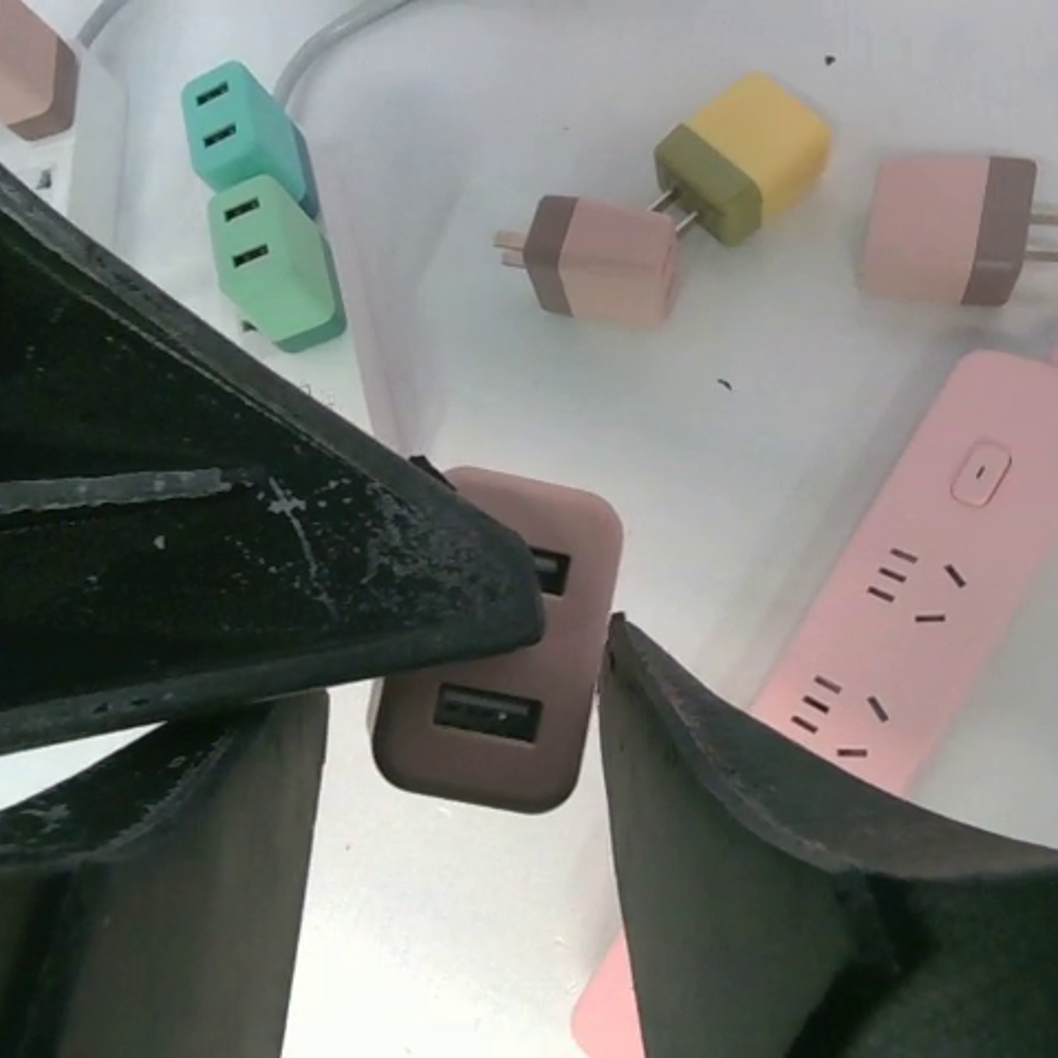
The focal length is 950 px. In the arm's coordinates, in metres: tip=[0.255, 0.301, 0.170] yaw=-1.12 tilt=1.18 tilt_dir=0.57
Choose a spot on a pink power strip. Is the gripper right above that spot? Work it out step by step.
Pink power strip: pixel (902, 629)
Where the gripper would land: (462, 636)
Error right in the picture ≈ 0.083 m
Error up in the picture ≈ 0.019 m
Picture right, in the arm's axes = (cos(yaw), sin(yaw)) = (cos(-1.12), sin(-1.12)) = (0.436, -0.900)
Picture up, in the arm's axes = (-sin(yaw), cos(yaw)) = (0.900, 0.436)
Move = error right · picture right + error up · picture up = 0.083 · (0.436, -0.900) + 0.019 · (0.900, 0.436) = (0.053, -0.066) m
Target = tip + move = (0.255, 0.301) + (0.053, -0.066) = (0.308, 0.235) m
Length of the move = √(0.053² + (-0.066)²) = 0.085 m
Lined up (within 0.02 m)? 0.085 ≥ 0.02, so no
